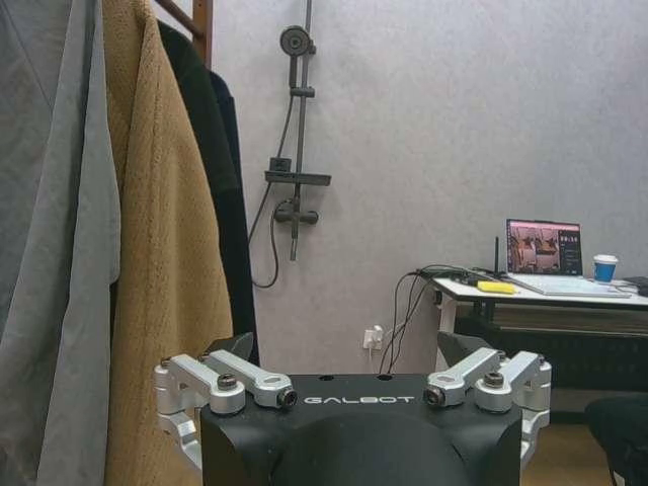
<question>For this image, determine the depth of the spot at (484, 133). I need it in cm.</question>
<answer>Roughly 179.9 cm</answer>
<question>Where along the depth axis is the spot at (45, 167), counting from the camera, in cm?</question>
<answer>Roughly 29.7 cm</answer>
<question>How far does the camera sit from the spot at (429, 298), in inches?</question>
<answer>Roughly 72.1 in</answer>
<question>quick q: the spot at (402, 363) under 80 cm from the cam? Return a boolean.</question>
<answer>False</answer>
